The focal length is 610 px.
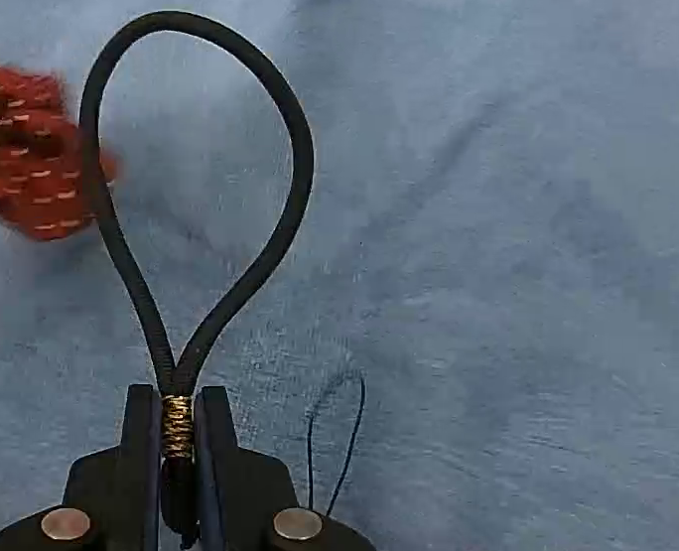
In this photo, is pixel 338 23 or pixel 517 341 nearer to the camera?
pixel 517 341

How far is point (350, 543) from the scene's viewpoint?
7.8 centimetres

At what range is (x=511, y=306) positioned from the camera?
164mm

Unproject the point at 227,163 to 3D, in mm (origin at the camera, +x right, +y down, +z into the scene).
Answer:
(-34, -35, 186)

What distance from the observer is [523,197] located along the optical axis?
18.0 cm

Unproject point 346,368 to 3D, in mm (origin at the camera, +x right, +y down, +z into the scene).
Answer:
(2, 24, 156)

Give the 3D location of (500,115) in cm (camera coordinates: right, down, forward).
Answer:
(5.5, -5.1, 19.3)

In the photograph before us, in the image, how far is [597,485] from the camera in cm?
14.1

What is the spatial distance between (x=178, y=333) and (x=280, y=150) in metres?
0.066

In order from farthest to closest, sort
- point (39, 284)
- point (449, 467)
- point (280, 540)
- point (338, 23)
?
1. point (338, 23)
2. point (39, 284)
3. point (449, 467)
4. point (280, 540)

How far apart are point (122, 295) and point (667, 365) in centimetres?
15.8

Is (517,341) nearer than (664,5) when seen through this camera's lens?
Yes

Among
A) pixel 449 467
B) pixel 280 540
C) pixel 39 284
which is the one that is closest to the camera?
pixel 280 540

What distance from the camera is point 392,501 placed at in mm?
140

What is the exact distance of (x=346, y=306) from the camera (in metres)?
0.164

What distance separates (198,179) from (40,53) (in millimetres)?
101

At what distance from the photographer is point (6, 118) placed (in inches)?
5.71

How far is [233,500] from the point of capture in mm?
85

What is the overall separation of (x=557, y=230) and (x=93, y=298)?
138 millimetres

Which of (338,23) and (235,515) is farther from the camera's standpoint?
(338,23)

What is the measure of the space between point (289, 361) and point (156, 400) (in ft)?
0.177

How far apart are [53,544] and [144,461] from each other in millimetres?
24

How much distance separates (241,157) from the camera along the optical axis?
187mm
